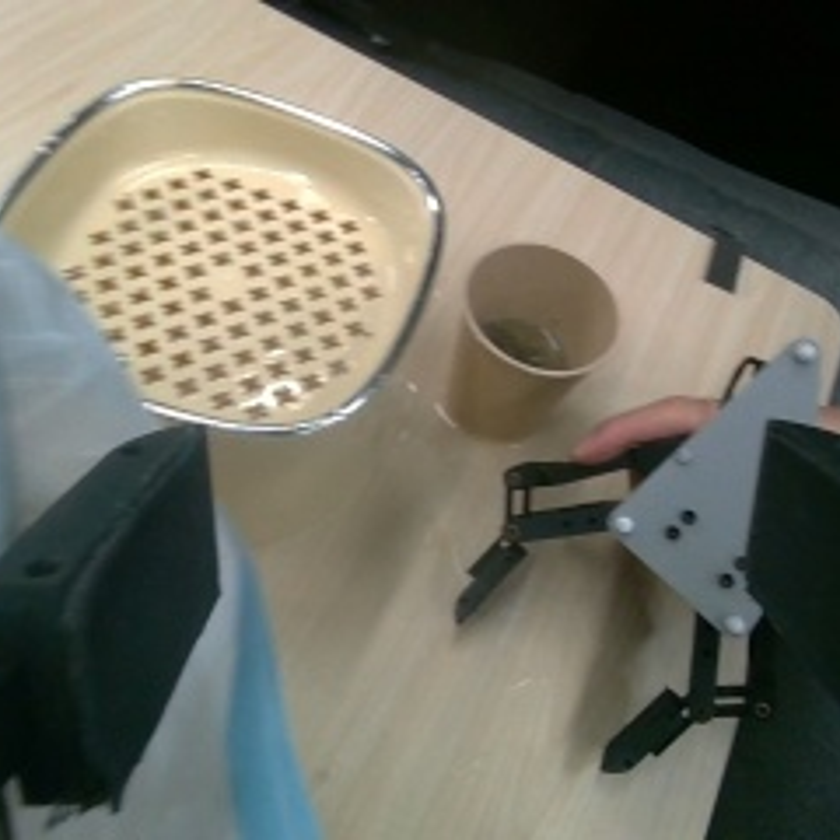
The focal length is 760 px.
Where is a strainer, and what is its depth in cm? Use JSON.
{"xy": [232, 222], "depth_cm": 29.7}
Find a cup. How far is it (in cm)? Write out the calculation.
Position in the image: (537, 341)
Edge pixels: (517, 440), (552, 251)
Apparent span = sqrt((552 - 517)^2 + (440 - 251)^2) = 192 px
Physical span ≈ 9.3 cm
Distance from the camera = focal length * physical span / apparent span = 760 * 9.3 / 192 = 36.8 cm
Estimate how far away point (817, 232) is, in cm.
155.1
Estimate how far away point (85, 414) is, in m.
0.11
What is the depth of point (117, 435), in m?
0.12
